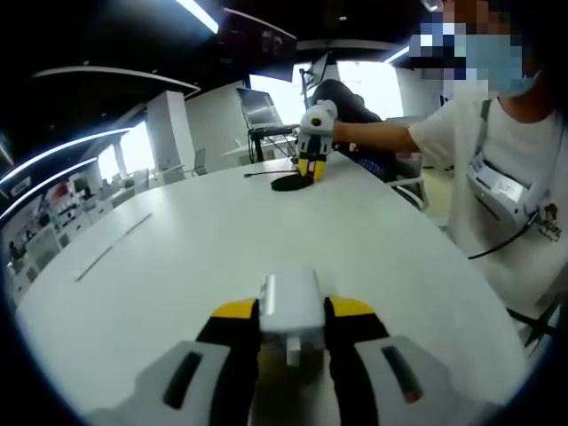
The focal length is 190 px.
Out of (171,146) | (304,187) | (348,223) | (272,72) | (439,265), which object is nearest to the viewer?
(439,265)

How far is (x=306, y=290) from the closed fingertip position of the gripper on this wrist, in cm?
2.8

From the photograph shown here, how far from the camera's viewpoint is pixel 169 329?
4.26 inches

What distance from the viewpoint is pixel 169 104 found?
306.6 centimetres

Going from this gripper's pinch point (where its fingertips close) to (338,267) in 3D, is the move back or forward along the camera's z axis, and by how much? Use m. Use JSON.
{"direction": "forward", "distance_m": 0.029}

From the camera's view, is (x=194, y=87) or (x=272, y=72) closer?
(x=272, y=72)

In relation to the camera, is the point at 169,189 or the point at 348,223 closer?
the point at 348,223

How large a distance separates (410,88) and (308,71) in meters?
4.332

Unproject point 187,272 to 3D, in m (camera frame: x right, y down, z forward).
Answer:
(-0.112, 0.067, 0.179)

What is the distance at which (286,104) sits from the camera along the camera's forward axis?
163.04 inches

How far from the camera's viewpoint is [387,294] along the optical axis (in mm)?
114

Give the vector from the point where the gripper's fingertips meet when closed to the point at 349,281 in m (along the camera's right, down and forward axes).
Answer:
(0.051, 0.005, 0.012)

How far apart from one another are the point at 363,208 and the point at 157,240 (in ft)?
1.098

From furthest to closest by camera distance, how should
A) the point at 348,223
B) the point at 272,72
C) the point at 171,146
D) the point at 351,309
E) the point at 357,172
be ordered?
1. the point at 171,146
2. the point at 272,72
3. the point at 357,172
4. the point at 348,223
5. the point at 351,309

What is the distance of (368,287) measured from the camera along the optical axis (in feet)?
0.412

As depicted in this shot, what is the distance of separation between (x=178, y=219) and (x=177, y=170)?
370.3cm

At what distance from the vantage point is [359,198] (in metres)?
0.273

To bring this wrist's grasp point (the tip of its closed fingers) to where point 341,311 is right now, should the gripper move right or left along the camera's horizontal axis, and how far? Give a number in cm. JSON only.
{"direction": "right", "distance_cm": 3.0}

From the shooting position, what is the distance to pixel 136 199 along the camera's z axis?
2.433ft

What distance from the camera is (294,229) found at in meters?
0.228

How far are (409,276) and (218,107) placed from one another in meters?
5.448

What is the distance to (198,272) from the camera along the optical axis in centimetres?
17.8

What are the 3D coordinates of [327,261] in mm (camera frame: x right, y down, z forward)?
(36, 45, 164)

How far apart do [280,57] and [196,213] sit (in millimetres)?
1024

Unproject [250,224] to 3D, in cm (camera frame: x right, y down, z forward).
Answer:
(-5.3, 1.8, 25.9)

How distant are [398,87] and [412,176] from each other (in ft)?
15.615

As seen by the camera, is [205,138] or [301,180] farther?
[205,138]
